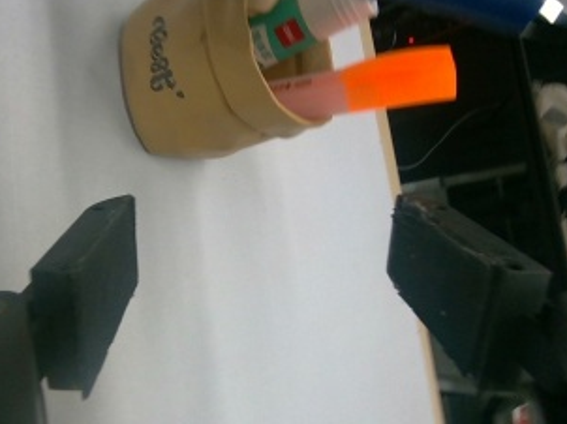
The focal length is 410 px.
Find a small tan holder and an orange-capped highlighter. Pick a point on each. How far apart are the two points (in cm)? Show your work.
Small tan holder: pixel (205, 109), depth ≈ 16.3 cm
Orange-capped highlighter: pixel (402, 79), depth ≈ 15.1 cm
Gap across the image ≈ 7.5 cm
Depth gap = 16.3 - 15.1 = 1.2 cm
Total distance = √(gap across the image² + depth gap²) = √(7.5² + 1.2²) = 7.6 cm
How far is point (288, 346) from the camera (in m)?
0.248
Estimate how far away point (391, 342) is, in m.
0.349
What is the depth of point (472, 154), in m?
1.571
